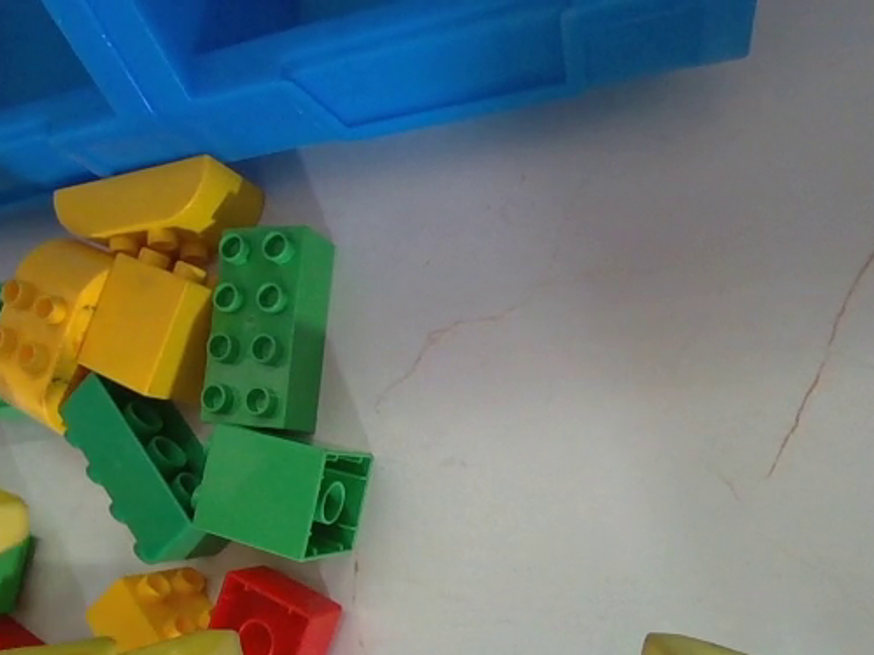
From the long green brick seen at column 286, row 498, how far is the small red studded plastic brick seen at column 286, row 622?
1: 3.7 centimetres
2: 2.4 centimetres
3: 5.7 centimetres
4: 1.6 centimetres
1
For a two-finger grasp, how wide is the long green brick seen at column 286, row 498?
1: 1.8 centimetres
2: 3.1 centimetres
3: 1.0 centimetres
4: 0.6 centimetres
2
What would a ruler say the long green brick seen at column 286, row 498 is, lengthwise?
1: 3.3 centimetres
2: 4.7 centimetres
2
